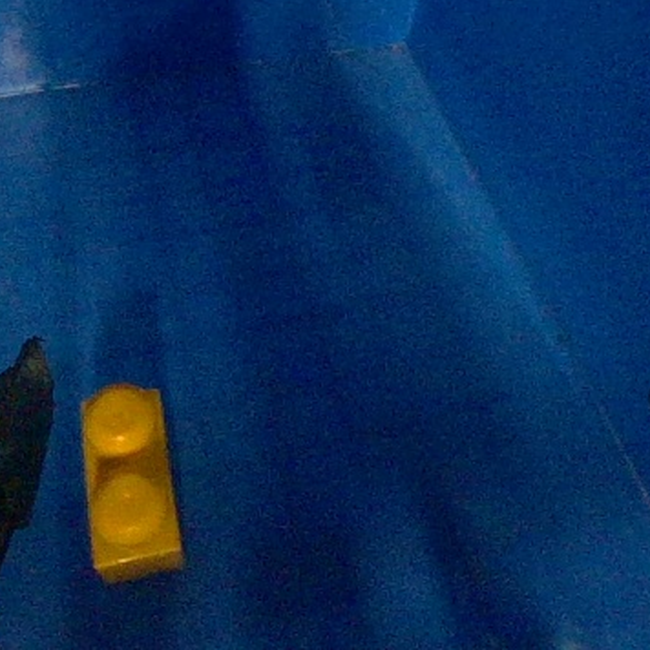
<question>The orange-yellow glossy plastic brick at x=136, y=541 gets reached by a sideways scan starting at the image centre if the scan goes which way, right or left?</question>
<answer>left</answer>
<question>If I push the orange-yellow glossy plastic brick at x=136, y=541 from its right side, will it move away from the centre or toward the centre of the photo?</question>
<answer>away from the centre</answer>
